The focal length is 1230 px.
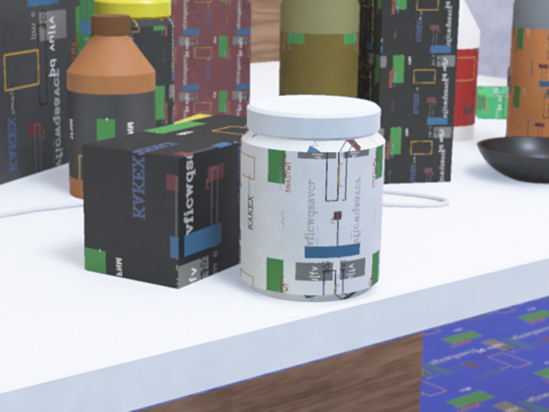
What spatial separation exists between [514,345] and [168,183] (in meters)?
2.753

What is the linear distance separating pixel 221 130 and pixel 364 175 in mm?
134

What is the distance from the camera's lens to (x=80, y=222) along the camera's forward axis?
861 mm

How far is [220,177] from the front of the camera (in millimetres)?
731

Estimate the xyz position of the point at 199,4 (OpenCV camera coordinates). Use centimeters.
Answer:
(-7.5, -20.1, 122.9)

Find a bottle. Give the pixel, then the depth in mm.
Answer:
[107,91], 906 mm

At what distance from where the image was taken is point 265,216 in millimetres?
683

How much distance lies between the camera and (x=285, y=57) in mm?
983

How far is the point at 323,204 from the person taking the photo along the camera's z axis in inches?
26.45

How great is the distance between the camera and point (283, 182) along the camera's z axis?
67.2 cm

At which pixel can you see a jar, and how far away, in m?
(311, 197), 0.671 m

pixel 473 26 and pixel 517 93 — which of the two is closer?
pixel 517 93

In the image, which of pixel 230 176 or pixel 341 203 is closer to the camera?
pixel 341 203

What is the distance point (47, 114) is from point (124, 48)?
5.58 inches

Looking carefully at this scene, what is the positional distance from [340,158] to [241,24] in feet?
1.979

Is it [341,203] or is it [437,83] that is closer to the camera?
[341,203]

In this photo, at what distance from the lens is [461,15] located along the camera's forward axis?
118.5 cm

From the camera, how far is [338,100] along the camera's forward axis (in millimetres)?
715

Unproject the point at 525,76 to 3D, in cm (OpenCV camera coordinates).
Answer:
(22.1, -11.4, 108.3)
